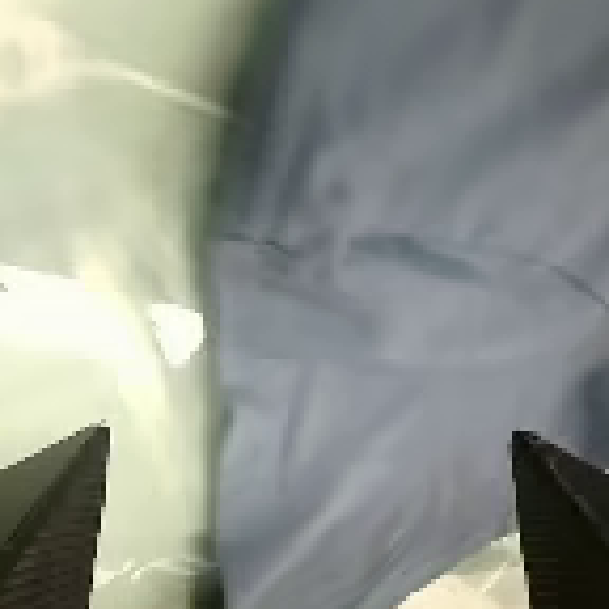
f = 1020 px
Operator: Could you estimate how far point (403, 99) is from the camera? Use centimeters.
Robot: Depth: 20.2 centimeters.
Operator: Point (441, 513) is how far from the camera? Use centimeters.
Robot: It's about 35.2 centimeters away.
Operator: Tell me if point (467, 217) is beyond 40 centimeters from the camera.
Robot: nope
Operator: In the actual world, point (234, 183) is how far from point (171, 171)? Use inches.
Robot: Just about 0.6 inches.
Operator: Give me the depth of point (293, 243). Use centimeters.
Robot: Roughly 21.5 centimeters.
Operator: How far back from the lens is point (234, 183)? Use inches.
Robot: 7.6 inches, roughly.
